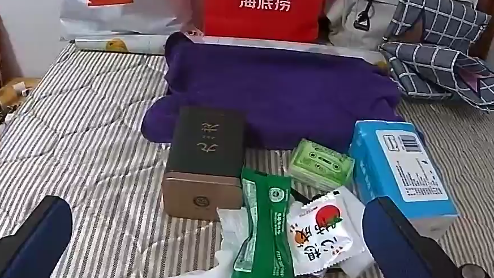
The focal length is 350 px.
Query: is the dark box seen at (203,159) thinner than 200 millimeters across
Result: yes
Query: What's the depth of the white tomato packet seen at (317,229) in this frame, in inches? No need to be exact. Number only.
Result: 11
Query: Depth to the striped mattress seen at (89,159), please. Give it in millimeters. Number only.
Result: 422
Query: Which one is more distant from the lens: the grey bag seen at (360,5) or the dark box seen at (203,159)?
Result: grey bag
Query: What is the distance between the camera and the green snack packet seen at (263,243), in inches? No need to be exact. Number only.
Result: 11
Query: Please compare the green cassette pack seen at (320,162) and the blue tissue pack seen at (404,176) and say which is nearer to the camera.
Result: blue tissue pack
